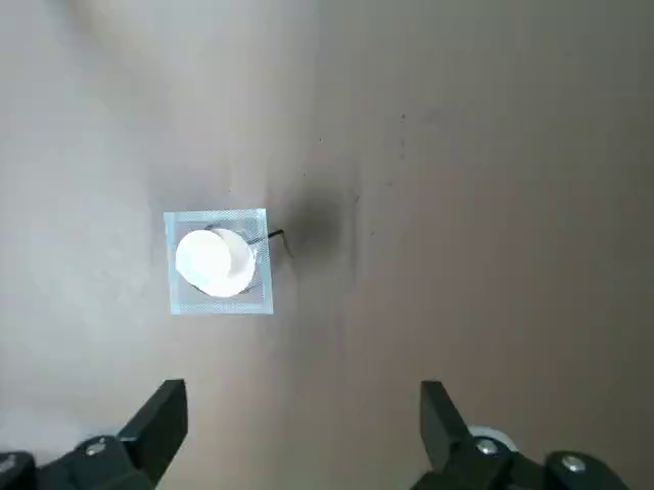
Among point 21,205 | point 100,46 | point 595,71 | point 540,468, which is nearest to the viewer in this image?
point 540,468

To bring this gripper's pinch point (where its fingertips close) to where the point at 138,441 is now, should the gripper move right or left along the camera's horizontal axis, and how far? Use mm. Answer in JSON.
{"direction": "left", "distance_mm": 43}

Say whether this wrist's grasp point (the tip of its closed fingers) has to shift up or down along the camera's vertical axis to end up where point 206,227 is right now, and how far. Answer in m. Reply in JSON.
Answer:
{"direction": "up", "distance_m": 0.078}

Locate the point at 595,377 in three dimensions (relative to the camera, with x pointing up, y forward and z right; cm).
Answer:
(-19.5, 58.5, 39.8)

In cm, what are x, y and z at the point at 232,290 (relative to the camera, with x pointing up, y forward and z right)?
(-5.3, 47.6, -11.5)

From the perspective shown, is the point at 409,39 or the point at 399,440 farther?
the point at 399,440

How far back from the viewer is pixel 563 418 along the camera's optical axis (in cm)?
59.6

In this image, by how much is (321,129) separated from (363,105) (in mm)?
68

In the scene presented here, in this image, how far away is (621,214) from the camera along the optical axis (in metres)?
0.556

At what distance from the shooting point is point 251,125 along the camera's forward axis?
0.580 m

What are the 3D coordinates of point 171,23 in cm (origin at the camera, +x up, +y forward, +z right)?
(32.6, 57.2, -22.9)

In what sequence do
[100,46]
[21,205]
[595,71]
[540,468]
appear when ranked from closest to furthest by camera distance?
[540,468] < [595,71] < [100,46] < [21,205]

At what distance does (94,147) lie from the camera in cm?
60.2

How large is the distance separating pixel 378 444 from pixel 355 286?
0.848 ft

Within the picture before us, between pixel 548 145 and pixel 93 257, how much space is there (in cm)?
70.3

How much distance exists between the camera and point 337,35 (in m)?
0.557

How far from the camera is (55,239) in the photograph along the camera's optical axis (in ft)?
2.045

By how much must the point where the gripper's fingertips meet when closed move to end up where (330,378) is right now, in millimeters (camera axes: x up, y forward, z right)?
(-151, 461, 12)

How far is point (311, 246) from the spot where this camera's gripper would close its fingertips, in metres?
0.443

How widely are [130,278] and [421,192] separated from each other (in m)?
0.468

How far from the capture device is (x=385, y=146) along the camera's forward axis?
22.43 inches

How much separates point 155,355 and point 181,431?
561 millimetres

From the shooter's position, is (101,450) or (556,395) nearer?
(101,450)

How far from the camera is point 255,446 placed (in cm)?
63.9

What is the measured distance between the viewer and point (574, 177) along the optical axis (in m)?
0.555

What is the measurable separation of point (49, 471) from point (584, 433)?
2.347ft

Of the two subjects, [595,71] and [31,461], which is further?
[595,71]
